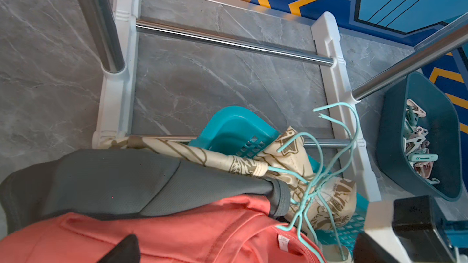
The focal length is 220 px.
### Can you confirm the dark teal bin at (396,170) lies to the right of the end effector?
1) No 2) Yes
2

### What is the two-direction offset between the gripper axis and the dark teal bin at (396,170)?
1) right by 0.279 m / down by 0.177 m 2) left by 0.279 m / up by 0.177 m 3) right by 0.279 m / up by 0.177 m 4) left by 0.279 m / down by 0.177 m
1

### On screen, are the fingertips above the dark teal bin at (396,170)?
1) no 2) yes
1

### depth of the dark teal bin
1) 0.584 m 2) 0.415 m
2

